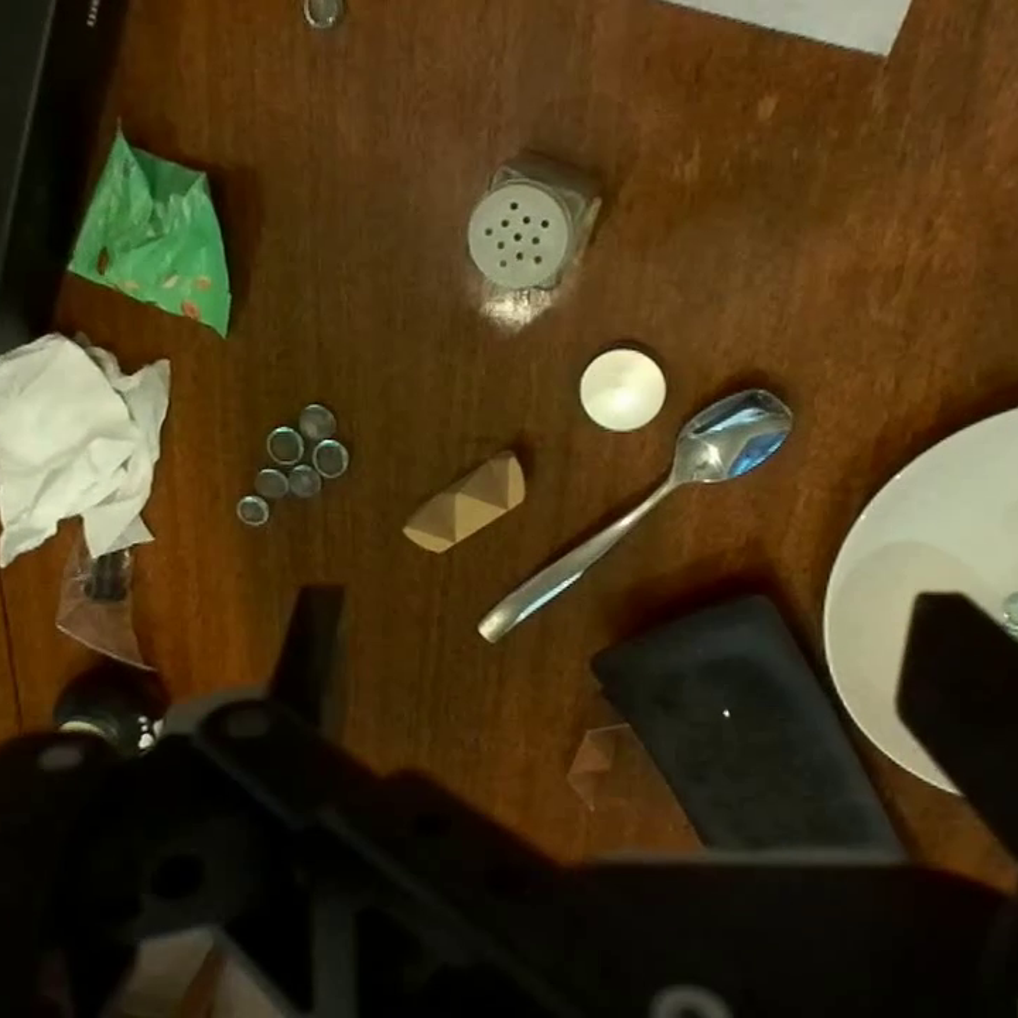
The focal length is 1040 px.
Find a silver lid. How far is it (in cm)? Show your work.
Location: (622, 389)
Edge pixels: (578, 390), (666, 390)
Apparent size = 666 - 578 = 88 px
Actual size ~ 4.2 cm
Depth = focal length * actual size / apparent size = 1040 * 4.2 / 88 = 49.6 cm
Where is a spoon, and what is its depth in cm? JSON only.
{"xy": [709, 448], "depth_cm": 50.3}
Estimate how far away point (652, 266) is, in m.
0.496
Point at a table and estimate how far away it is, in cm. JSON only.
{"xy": [785, 255], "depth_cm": 48.2}
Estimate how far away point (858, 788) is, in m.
0.551
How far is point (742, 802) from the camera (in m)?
0.568
